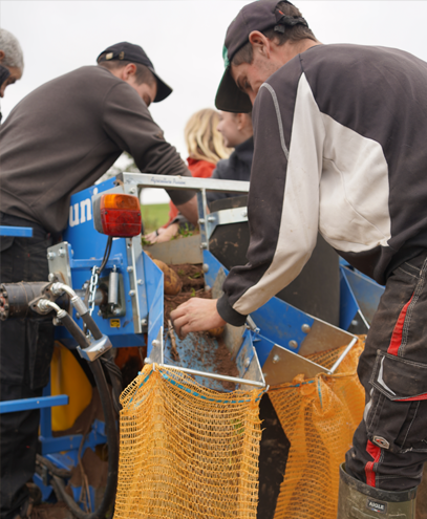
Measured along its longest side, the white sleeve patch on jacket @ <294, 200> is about 1.7 ft.
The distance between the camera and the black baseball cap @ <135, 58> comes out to 8.7 ft.
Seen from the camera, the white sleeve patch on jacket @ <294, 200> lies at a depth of 5.1 ft.
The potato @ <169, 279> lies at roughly 6.3 ft from the camera.
